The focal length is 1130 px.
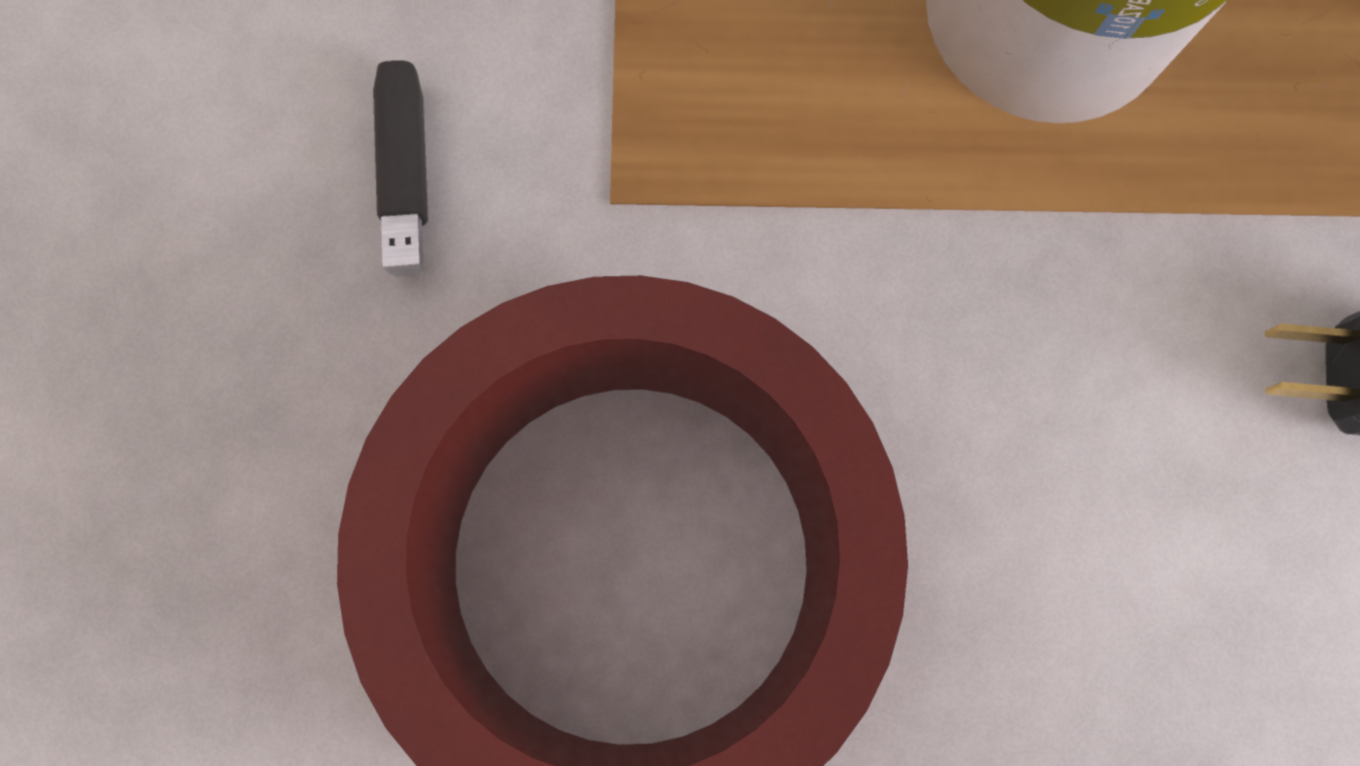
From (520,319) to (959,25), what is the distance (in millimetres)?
124

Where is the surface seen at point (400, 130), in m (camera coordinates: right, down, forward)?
(-0.062, -0.056, 0.251)

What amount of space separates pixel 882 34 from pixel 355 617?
17.8 centimetres

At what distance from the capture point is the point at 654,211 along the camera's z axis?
26.1 cm

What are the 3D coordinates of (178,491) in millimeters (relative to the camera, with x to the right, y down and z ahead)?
(-109, 24, 247)

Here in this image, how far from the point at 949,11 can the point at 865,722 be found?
0.158 meters

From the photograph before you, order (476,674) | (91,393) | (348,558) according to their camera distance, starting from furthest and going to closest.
1. (91,393)
2. (476,674)
3. (348,558)

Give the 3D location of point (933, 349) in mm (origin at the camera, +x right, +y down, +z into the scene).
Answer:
(57, -8, 255)

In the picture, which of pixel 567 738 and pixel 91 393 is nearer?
pixel 567 738

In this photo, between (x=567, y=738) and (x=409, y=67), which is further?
(x=409, y=67)

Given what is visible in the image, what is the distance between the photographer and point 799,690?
0.193 meters

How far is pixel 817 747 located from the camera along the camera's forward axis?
19.2cm

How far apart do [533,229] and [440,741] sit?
0.387ft

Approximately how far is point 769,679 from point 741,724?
25 millimetres

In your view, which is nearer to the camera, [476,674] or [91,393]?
[476,674]

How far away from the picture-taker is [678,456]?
250 mm

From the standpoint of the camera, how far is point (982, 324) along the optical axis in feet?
0.842

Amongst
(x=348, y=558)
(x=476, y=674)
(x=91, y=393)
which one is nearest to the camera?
(x=348, y=558)

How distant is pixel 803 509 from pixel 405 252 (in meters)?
0.103

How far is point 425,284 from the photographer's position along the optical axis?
0.842 ft

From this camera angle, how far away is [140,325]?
9.99 inches

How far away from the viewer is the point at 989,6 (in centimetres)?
23.8

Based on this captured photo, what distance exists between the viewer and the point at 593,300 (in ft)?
0.678
